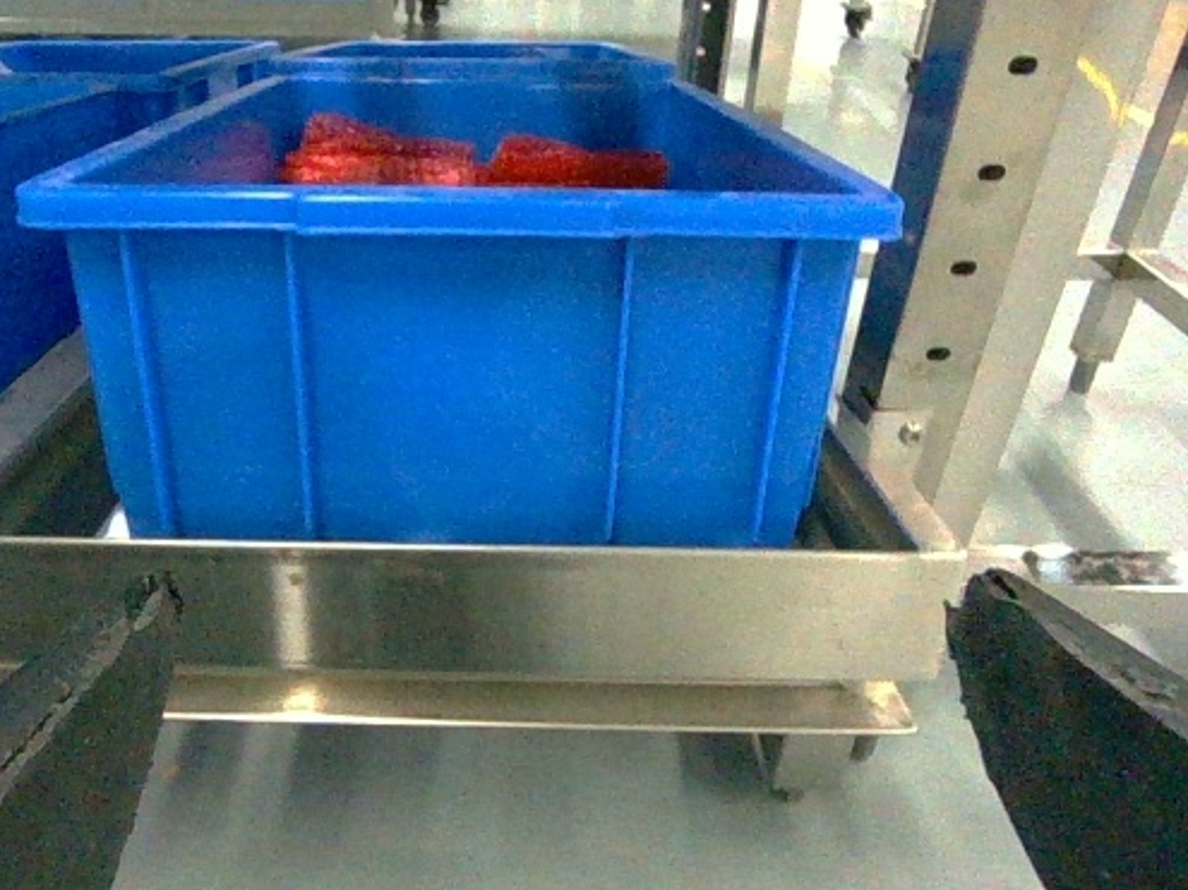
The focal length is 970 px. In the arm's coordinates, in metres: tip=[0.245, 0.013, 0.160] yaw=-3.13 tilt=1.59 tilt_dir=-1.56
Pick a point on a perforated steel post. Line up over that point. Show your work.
Perforated steel post: pixel (997, 145)
Going straight down, the gripper lands: below the picture
Gap right in the picture ≈ 0.230 m
Gap up in the picture ≈ 0.369 m
Picture right, in the arm's axes = (cos(yaw), sin(yaw)) = (cos(-3.13), sin(-3.13)) = (-1.000, -0.012)
Picture up, in the arm's axes = (-sin(yaw), cos(yaw)) = (0.012, -1.000)
Move = gap right × picture right + gap up × picture up = 0.230 × (-1.000, -0.012) + 0.369 × (0.012, -1.000) = (-0.226, -0.372) m
Target = tip + move = (0.245, 0.013) + (-0.226, -0.372) = (0.019, -0.359) m
Distance to move = √((-0.226)² + (-0.372)²) = 0.435 m
Lined up already (within 0.02 m)? 0.435 ≥ 0.02, so no
